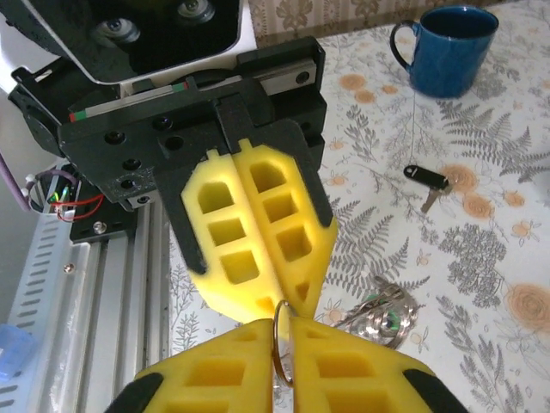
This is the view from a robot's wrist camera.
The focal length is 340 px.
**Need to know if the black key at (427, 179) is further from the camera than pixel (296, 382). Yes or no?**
yes

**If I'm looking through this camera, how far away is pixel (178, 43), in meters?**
The depth is 0.096 m.

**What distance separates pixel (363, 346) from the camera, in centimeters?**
I'd say 7.2 cm.

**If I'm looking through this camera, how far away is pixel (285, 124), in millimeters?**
Estimated at 117 mm.

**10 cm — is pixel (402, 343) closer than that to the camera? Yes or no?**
no

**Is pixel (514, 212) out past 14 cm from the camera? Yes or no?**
yes

